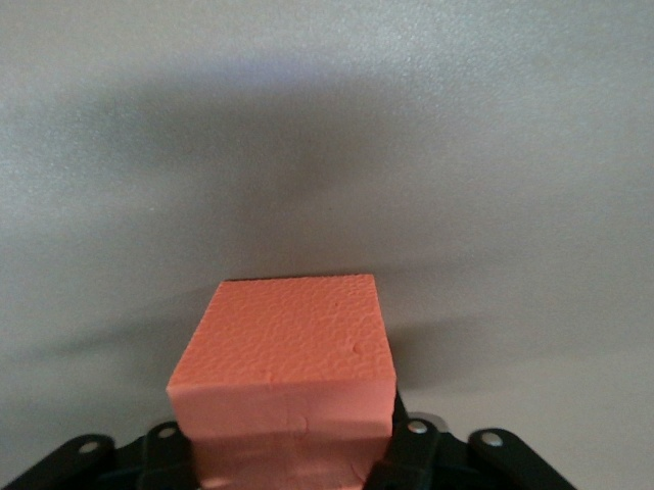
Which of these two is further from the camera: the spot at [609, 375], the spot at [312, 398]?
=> spot at [609, 375]
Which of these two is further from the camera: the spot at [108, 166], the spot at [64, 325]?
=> spot at [64, 325]
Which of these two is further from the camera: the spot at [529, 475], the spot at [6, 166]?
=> spot at [6, 166]
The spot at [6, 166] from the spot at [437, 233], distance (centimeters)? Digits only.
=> 15.9
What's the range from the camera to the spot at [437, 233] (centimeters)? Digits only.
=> 14.8
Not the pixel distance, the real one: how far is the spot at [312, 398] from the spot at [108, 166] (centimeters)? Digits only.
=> 10.8
